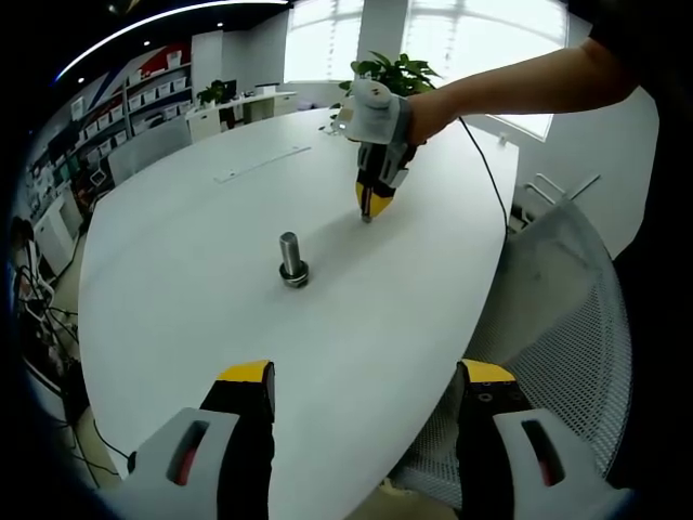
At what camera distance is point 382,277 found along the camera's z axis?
28.7 cm

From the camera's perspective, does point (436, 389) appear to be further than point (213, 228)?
No

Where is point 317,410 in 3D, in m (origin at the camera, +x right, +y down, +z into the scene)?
(-0.038, 0.130, 0.173)

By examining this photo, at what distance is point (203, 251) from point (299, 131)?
26.60 inches

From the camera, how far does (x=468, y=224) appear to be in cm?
39.6

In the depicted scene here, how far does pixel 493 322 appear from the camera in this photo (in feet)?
0.863

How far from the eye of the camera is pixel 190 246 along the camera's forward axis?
0.964 feet

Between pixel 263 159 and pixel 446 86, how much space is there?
495 millimetres

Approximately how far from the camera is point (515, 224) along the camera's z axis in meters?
1.301

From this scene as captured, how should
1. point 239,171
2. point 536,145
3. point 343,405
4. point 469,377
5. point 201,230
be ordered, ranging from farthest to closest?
point 536,145
point 239,171
point 201,230
point 343,405
point 469,377

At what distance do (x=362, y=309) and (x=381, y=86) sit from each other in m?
0.243

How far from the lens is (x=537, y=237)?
30.5cm

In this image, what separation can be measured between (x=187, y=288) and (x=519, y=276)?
0.486m

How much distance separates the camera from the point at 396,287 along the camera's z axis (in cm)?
27.9

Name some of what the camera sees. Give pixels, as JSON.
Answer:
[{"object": "grey mesh chair", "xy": [563, 325]}]

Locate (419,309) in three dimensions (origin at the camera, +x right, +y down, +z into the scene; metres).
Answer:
(0.069, 0.052, 0.259)

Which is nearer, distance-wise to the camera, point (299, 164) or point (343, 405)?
point (343, 405)

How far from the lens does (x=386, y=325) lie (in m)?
0.242
